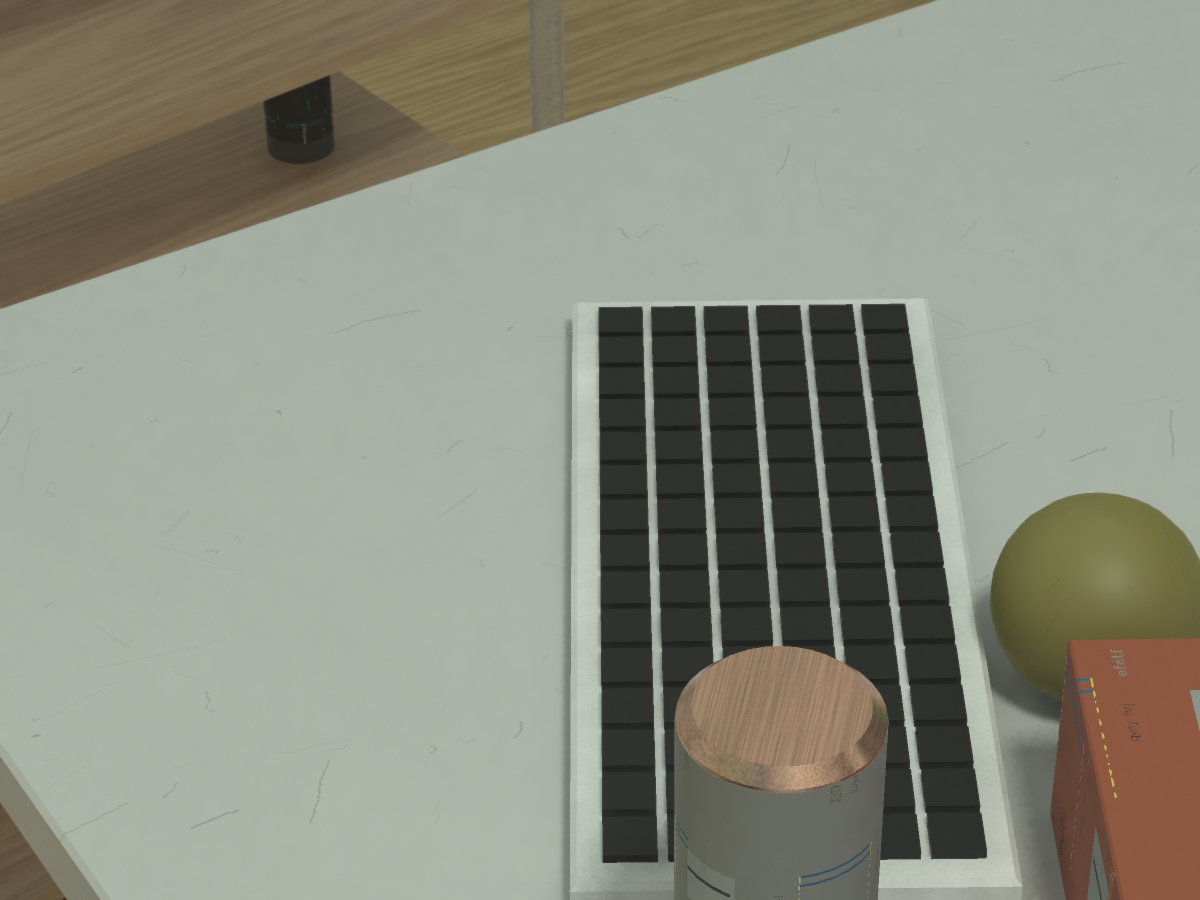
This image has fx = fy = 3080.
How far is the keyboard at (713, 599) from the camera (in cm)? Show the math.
Physical size ~ 13.0 cm
Edges: (571, 599), (976, 599)
Size in the image = 976 - 571 = 405 px
Distance from the camera = focal length * physical size / size in the image = 3080 * 13.0 / 405 = 98.9 cm
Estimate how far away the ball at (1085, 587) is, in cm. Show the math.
Physical size ~ 6.4 cm
Edges: (995, 630), (1188, 540)
Size in the image = sqrt((1188 - 995)**2 + (630 - 540)**2) = 213 px
Distance from the camera = focal length * physical size / size in the image = 3080 * 6.4 / 213 = 92.5 cm
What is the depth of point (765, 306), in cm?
111.5
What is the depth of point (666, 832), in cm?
90.2
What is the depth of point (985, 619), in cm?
99.9
